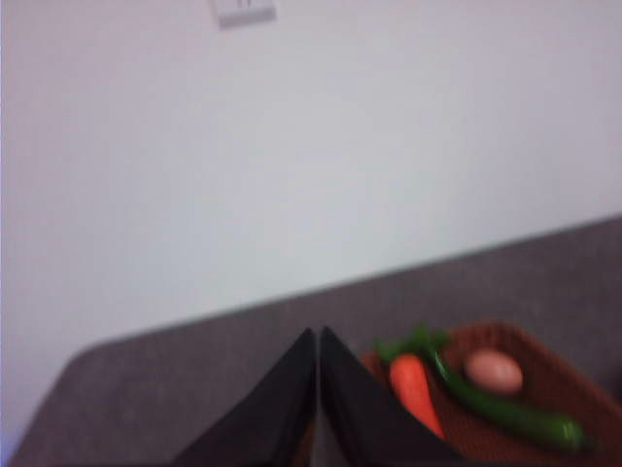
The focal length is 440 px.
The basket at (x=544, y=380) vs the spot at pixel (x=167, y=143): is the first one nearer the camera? Yep.
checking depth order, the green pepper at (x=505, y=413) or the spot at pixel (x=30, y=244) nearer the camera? The green pepper at (x=505, y=413).
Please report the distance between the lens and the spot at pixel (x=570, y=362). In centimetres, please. 52.4 cm.
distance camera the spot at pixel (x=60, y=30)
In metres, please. 0.615 m.
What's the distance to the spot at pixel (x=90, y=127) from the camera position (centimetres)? 65.8 cm.
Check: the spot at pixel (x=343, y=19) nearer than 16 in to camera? Nope.
